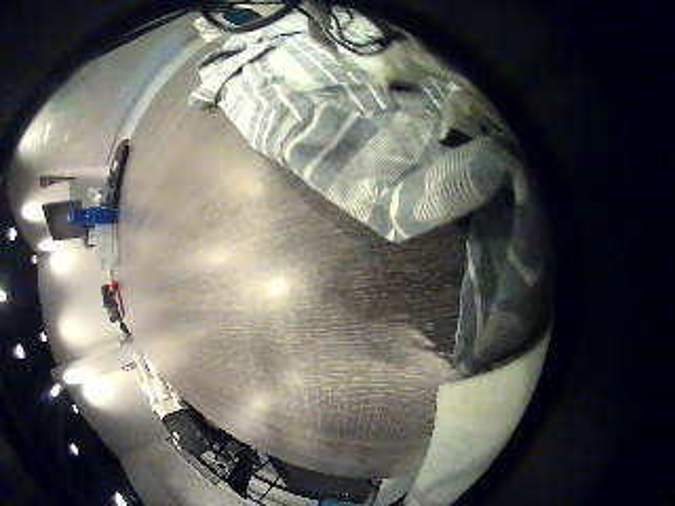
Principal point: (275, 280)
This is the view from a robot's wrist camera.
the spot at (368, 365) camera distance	77 mm
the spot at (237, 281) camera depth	119 mm
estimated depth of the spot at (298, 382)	105 mm
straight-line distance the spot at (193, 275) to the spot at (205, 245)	38 mm
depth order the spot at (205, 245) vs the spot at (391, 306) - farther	the spot at (205, 245)
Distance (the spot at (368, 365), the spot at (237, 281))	106 mm
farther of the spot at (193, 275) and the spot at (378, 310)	the spot at (193, 275)
